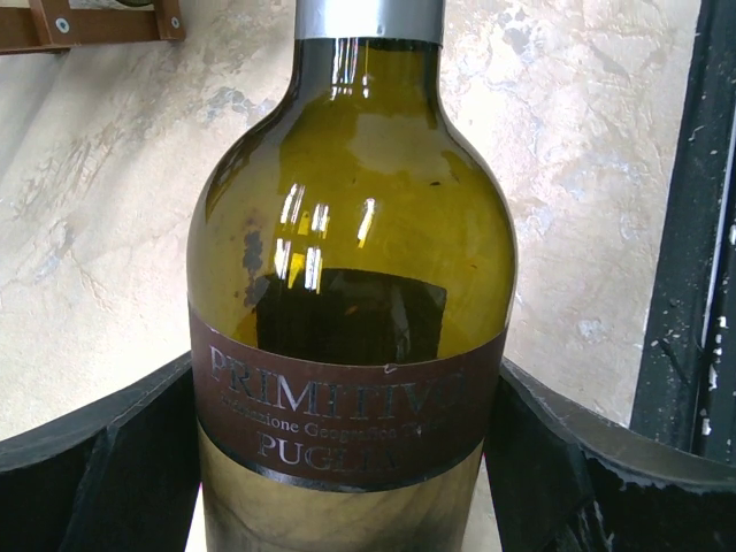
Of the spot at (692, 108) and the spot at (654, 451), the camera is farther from the spot at (692, 108).
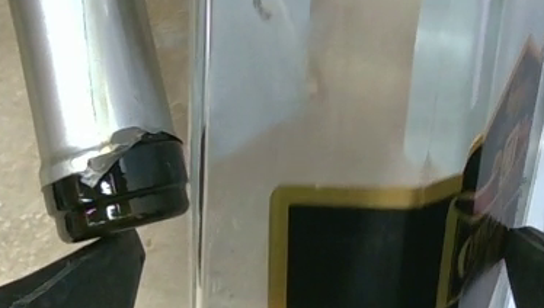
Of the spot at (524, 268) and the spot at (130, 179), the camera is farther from the spot at (524, 268).
